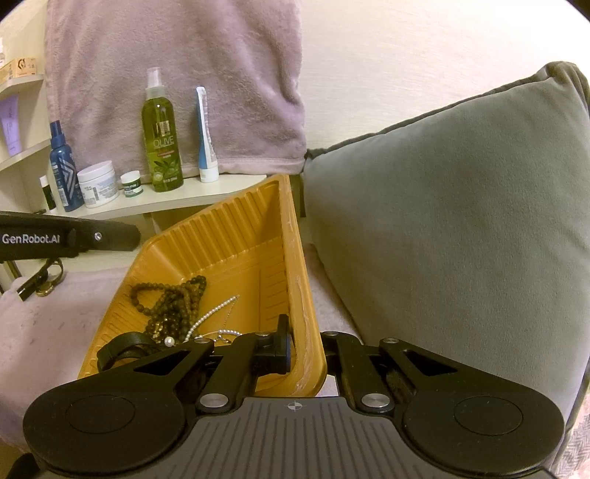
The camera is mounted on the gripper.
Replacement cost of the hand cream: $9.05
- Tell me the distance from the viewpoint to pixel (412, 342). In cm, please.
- 20 centimeters.
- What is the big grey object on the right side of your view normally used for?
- It's a cushion, normally used for resting or leaning on comfortably.
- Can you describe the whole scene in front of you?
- My black gripper is at a yellow-orange ribbed container with beaded jewellery inside. Behind it is a pale shelf with bottles, jars and a tube, with a mauve towel hanging behind them. A large grey cushion stands on the right.
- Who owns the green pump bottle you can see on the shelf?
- I can't tell who owns it from what I see.
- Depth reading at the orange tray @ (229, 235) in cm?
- 32 centimeters.
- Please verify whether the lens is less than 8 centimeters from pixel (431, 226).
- No.
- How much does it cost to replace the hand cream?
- Replacing the hand cream costs $9.05.
